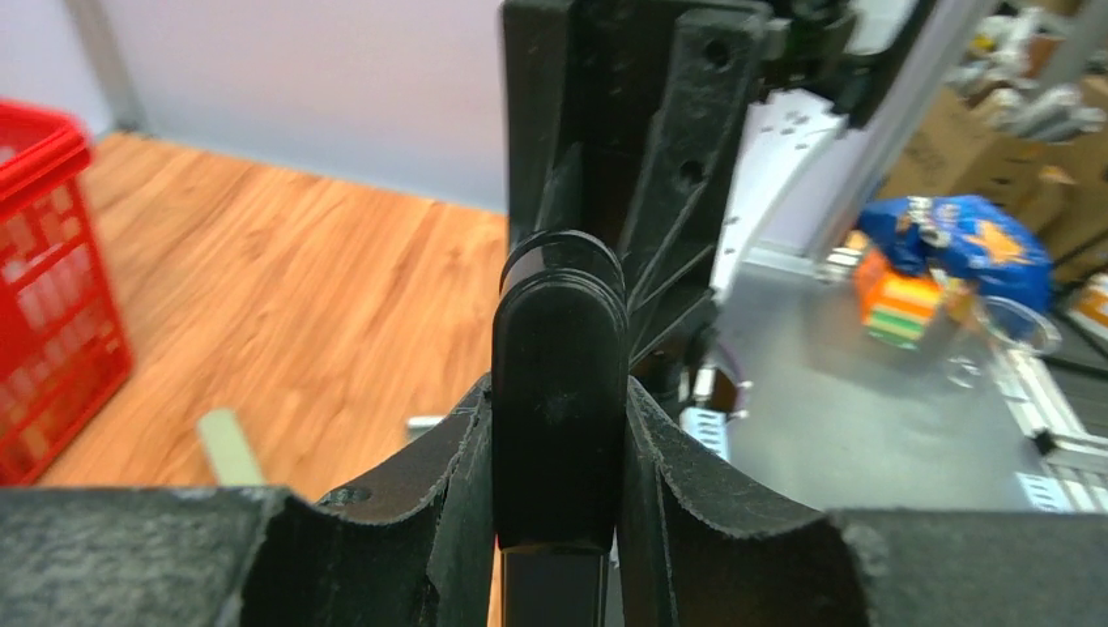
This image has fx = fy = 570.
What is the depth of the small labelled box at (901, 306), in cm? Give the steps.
Physical size ≈ 10.8 cm
Edges: (855, 282), (930, 321)
Apparent size = √((930 - 855)² + (321 - 282)²) = 85 px
Depth = focal length × physical size / apparent size = 570 × 10.8 / 85 = 72.4 cm
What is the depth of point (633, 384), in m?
0.133
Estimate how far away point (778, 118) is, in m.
0.488
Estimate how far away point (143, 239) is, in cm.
63.9
